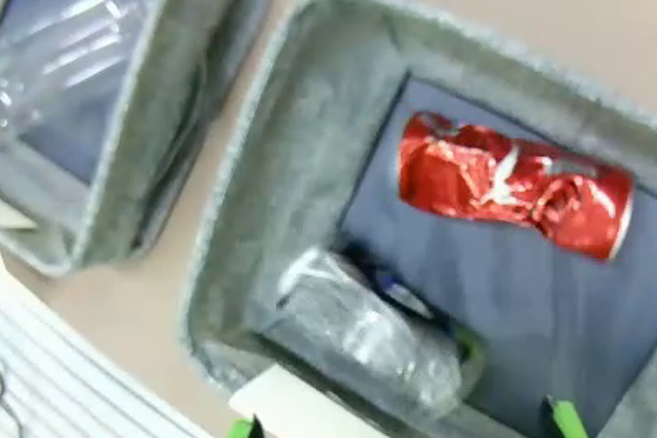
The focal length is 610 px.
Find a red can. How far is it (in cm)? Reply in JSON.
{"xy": [516, 189], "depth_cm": 28.6}
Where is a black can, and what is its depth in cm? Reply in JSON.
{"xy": [393, 287], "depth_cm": 36.5}
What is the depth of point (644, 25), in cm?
31.4
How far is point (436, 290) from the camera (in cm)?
36.3
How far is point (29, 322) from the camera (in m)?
0.629
